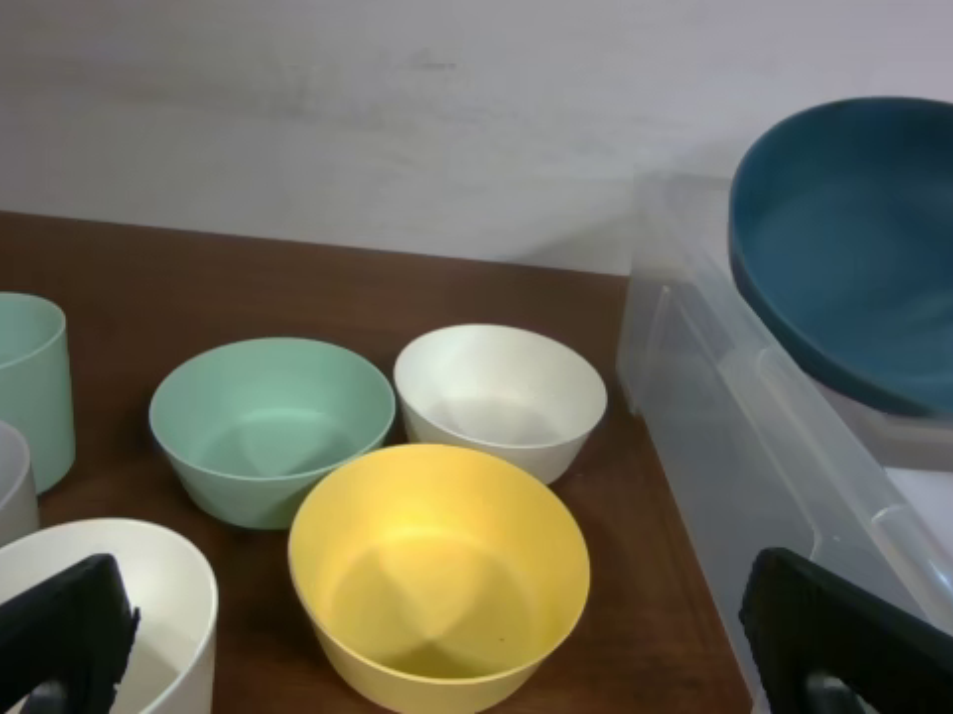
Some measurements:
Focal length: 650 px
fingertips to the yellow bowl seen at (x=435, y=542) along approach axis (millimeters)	167
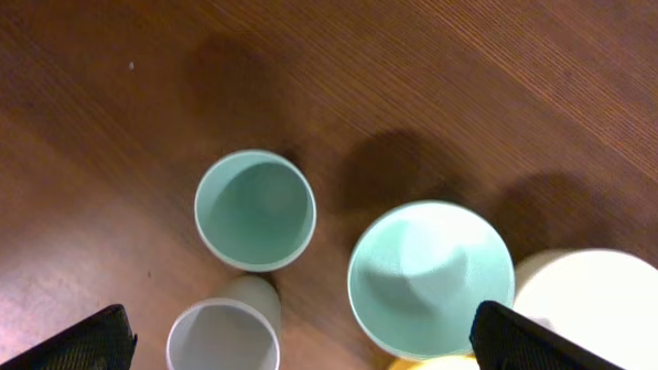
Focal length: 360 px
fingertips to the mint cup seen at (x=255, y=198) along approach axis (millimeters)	208
